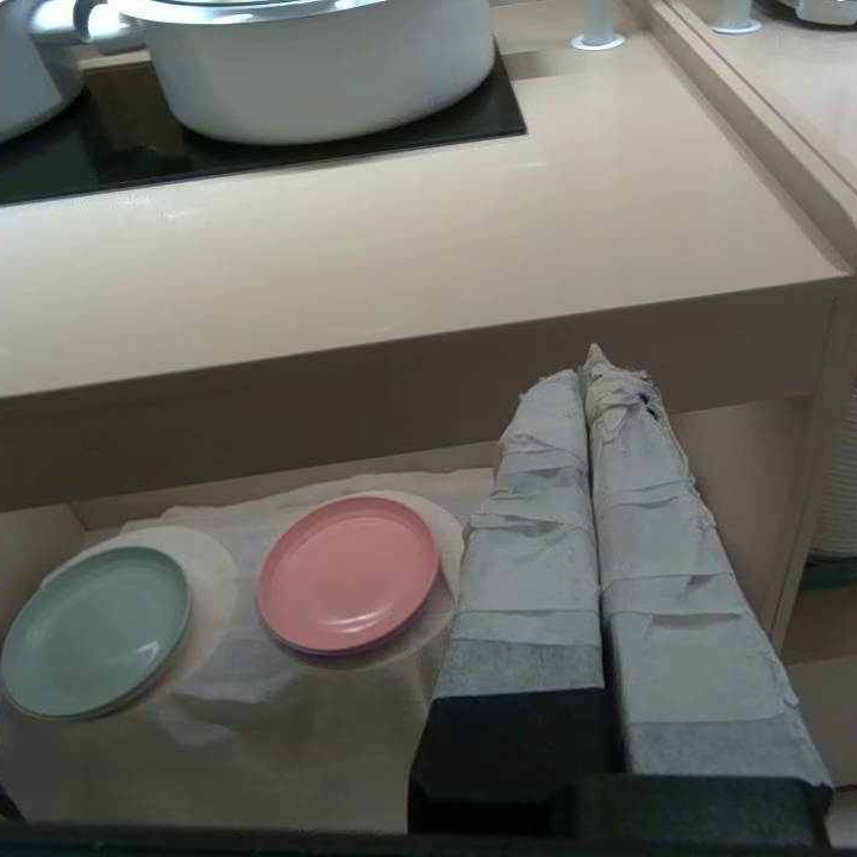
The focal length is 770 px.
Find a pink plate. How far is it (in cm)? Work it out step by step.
Position in the image: (351, 563)
Edge pixels: (276, 634), (422, 517)
Size in the image = √((422 - 276)² + (634 - 517)²) = 187 px
True size ≈ 19.0 cm
Distance from the camera = focal length × true size / size in the image = 770 × 19.0 / 187 = 78.2 cm
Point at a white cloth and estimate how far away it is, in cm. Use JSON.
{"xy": [271, 745], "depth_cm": 75.4}
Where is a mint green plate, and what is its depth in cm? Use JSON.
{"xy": [97, 632], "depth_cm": 78.8}
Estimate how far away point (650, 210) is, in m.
0.526
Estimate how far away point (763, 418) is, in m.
0.628
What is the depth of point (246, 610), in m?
0.798
